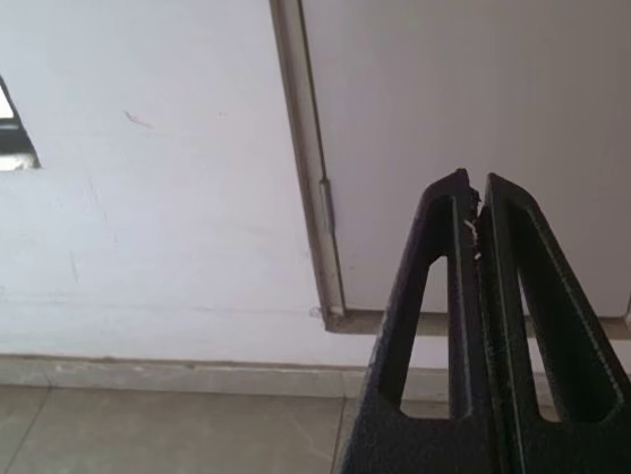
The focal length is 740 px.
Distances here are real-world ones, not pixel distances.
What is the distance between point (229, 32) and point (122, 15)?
0.143 metres

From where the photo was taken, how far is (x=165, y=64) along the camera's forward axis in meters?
1.039

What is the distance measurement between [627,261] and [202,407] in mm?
842

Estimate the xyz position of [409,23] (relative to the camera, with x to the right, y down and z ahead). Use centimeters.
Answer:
(12.8, -28.6, 96.1)

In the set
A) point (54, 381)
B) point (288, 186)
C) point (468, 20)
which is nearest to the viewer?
point (468, 20)

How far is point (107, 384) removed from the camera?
1.516 meters

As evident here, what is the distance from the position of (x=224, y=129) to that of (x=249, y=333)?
441 millimetres

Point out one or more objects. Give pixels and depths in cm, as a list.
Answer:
- plain white panel (500,41): 95.1 cm

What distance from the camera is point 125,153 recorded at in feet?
3.794

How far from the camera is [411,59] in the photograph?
99.4cm

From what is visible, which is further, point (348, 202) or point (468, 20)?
point (348, 202)

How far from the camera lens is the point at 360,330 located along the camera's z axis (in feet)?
4.342

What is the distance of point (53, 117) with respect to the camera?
3.721 ft

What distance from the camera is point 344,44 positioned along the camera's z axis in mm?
1002

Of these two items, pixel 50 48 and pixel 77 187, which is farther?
pixel 77 187

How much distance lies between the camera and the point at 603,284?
3.901ft

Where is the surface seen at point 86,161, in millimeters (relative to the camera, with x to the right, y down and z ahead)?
(-348, -118, 1181)

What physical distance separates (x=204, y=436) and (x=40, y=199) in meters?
0.521
